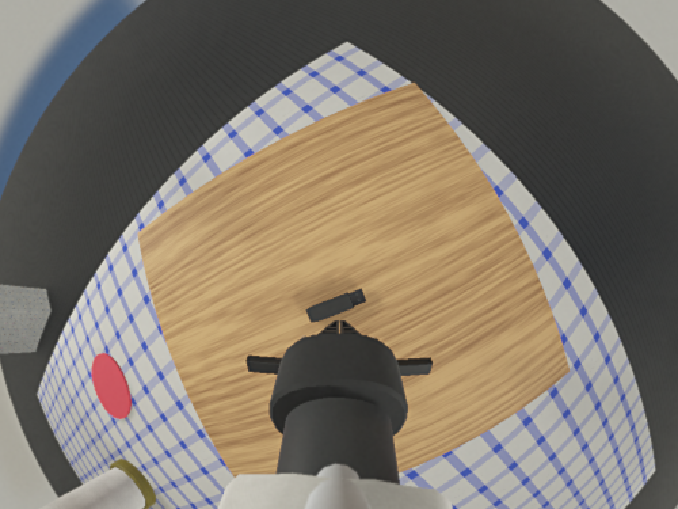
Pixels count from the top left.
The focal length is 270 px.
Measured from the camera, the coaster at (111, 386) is 246 millimeters away.
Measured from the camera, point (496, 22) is 1017 millimeters away.
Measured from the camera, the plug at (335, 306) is 222 millimeters away.
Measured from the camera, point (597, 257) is 786 millimeters away.
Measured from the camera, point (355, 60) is 272 millimeters away.
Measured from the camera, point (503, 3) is 1045 millimeters away.
